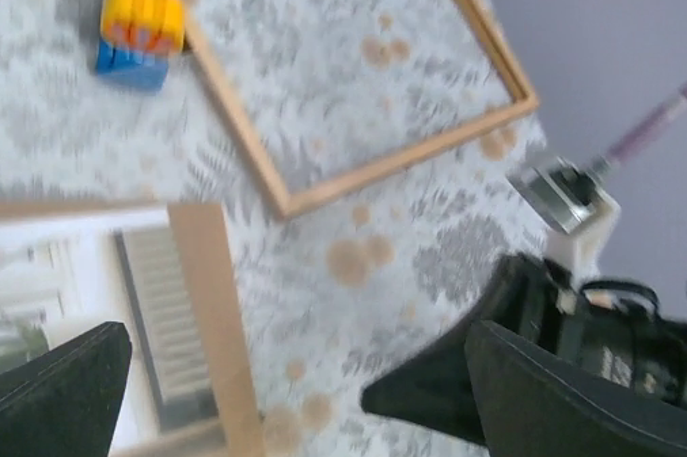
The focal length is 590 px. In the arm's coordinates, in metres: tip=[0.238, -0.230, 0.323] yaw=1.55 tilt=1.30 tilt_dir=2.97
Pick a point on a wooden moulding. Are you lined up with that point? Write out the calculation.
Wooden moulding: at (288, 201)
Where the gripper would land, going straight down: (91, 428)
Error right in the image ~ 0.137 m
Error up in the image ~ 0.201 m
Image right, in the arm's axes = (cos(yaw), sin(yaw)) = (cos(1.55), sin(1.55)) = (0.021, 1.000)
Image up, in the arm's axes = (-sin(yaw), cos(yaw)) = (-1.000, 0.021)
Move = error right * image right + error up * image up = 0.137 * (0.021, 1.000) + 0.201 * (-1.000, 0.021) = (-0.198, 0.141) m
Goal = tip + move = (0.238, -0.230) + (-0.198, 0.141) = (0.040, -0.089) m
Length of the move = sqrt((-0.198)**2 + 0.141**2) = 0.243 m
Lined up (within 0.02 m)? 0.243 >= 0.02, so no
